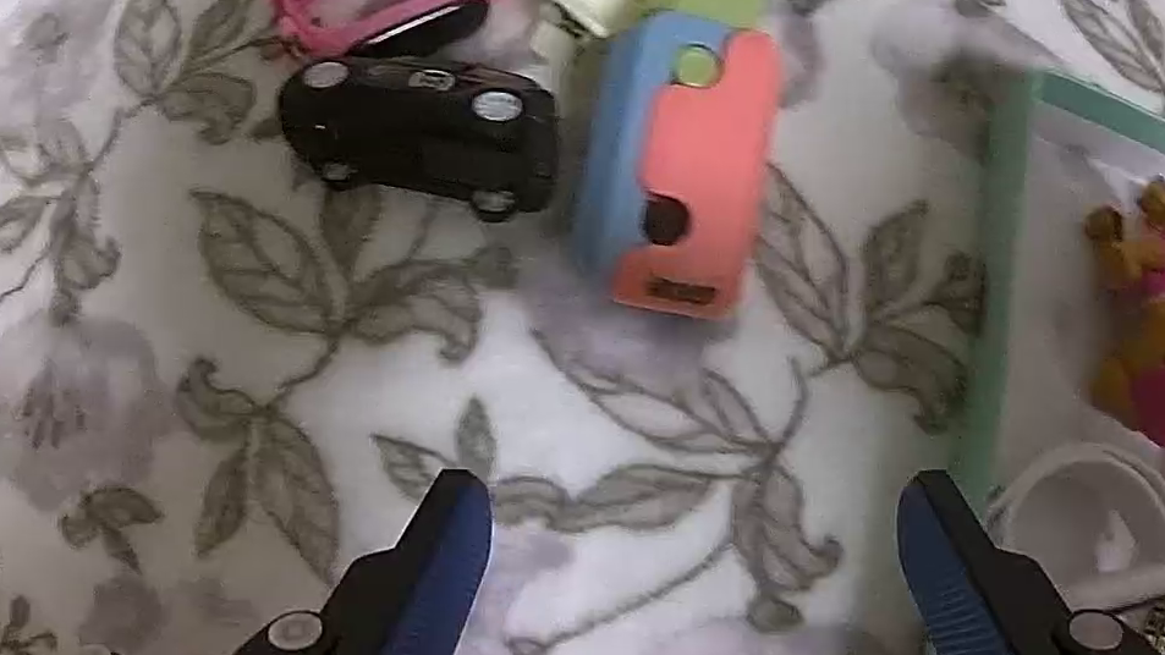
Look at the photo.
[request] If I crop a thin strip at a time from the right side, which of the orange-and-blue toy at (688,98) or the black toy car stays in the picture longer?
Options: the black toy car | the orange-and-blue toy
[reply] the black toy car
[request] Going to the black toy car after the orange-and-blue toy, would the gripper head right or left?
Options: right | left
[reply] left
